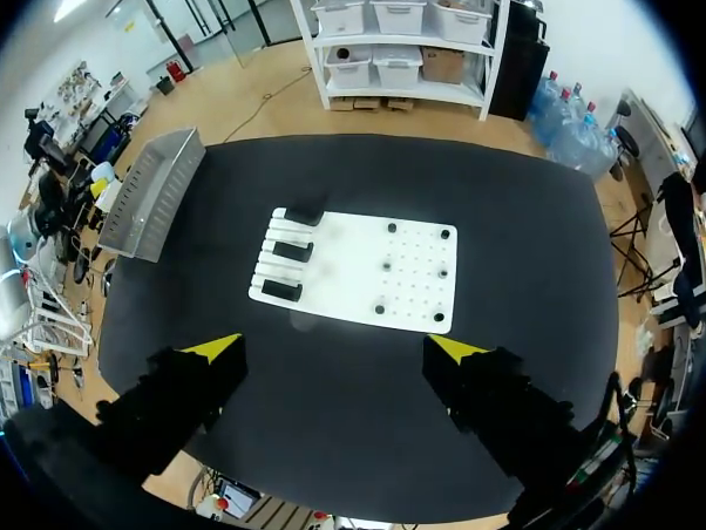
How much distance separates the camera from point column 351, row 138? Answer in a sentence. The distance between the lens and point column 351, row 138 is 438 mm.
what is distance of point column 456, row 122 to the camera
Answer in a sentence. The estimated depth of point column 456, row 122 from the camera is 1357 mm.
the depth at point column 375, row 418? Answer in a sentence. Looking through the camera, point column 375, row 418 is about 286 mm away.
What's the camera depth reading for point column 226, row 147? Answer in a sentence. The depth of point column 226, row 147 is 490 mm.
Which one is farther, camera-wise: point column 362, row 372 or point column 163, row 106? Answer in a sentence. Between point column 163, row 106 and point column 362, row 372, the one that lies farther from the camera is point column 163, row 106.
